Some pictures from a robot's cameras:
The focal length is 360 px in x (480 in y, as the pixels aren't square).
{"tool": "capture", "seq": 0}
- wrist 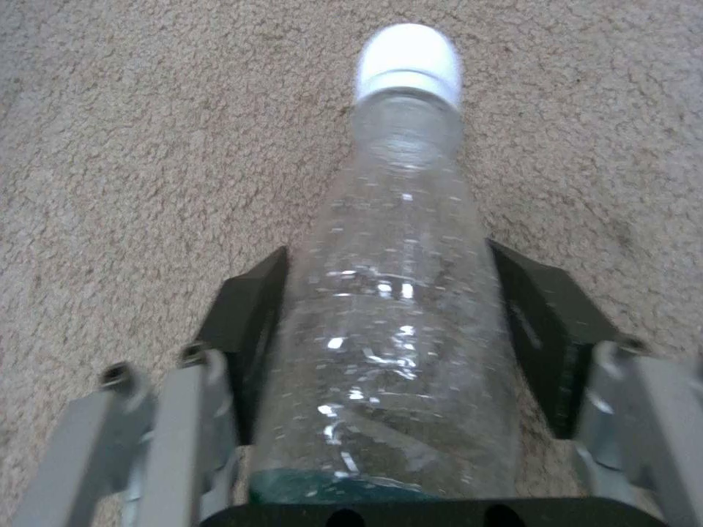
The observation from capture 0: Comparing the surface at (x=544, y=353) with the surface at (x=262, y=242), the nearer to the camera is the surface at (x=544, y=353).
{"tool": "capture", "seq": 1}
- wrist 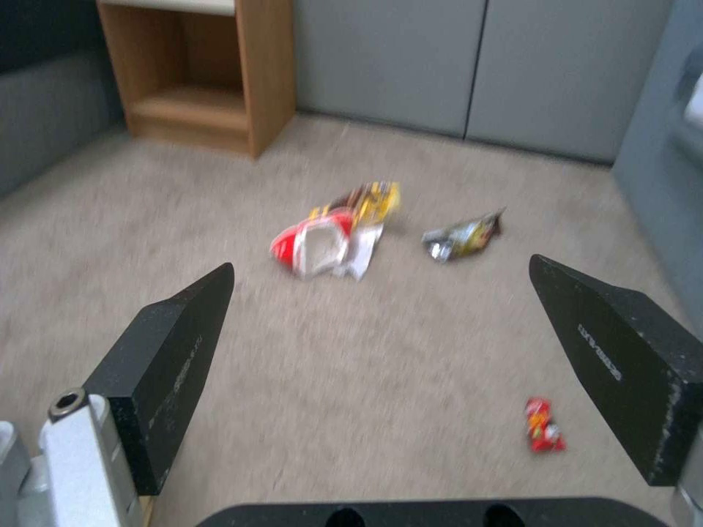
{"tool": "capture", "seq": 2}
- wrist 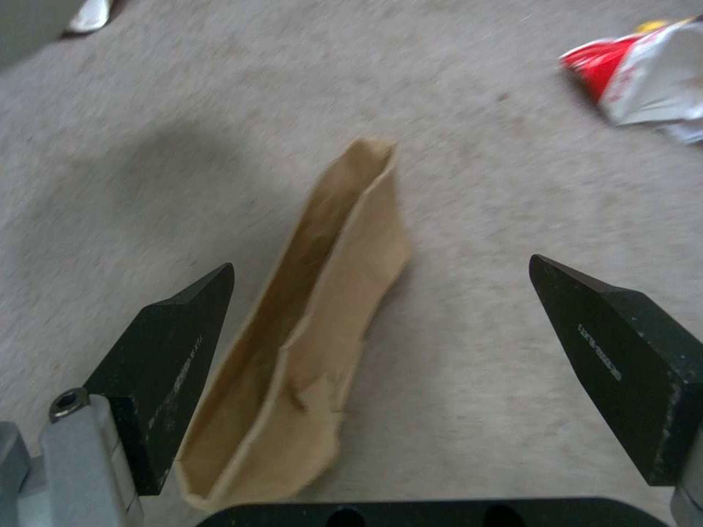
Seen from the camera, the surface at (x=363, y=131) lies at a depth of 34.9 centimeters.
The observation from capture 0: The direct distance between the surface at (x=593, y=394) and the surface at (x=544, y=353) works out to 1.3 centimeters.
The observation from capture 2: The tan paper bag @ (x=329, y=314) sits 21.6 centimeters from the camera.
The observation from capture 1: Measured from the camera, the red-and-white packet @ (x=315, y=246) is 62.9 centimeters away.
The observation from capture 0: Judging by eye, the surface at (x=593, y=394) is 8.3 centimeters from the camera.
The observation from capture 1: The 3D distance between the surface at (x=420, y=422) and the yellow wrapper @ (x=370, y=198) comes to 35.6 centimeters.
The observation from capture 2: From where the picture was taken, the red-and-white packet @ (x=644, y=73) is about 34.2 centimeters away.
